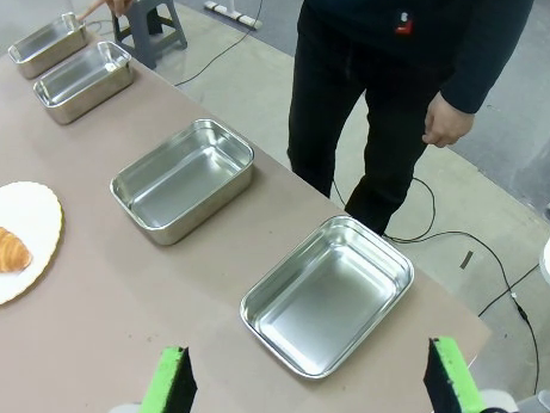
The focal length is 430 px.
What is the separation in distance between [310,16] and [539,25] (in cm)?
267.8

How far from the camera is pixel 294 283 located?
51.9cm

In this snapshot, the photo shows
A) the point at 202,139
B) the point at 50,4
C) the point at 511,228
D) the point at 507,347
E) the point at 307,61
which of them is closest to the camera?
the point at 202,139

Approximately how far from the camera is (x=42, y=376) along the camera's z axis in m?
0.463

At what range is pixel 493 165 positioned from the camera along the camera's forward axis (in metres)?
1.778

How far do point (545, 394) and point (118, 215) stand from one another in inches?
37.38

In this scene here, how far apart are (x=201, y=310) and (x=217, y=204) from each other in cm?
14.6

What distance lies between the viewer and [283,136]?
1932mm

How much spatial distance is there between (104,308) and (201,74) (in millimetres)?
1932

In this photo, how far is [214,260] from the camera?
55.4 cm

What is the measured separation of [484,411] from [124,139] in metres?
0.703

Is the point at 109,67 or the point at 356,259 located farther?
the point at 109,67

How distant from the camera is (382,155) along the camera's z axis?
104.6 centimetres

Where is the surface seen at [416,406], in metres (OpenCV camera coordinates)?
(0.159, 0.223, 0.430)

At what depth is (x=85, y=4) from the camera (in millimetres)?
2871

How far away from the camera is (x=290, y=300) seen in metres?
0.513

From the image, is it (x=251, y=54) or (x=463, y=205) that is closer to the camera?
(x=463, y=205)

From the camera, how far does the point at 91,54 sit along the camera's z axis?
0.794 meters

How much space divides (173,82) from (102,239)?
70.91 inches

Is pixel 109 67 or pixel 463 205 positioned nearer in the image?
pixel 109 67

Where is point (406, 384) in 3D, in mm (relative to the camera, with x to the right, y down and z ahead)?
(149, 202, 447)

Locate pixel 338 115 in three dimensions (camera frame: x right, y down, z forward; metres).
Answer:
(0.160, -0.234, 1.078)

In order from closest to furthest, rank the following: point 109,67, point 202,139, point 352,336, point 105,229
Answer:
point 352,336 < point 105,229 < point 202,139 < point 109,67
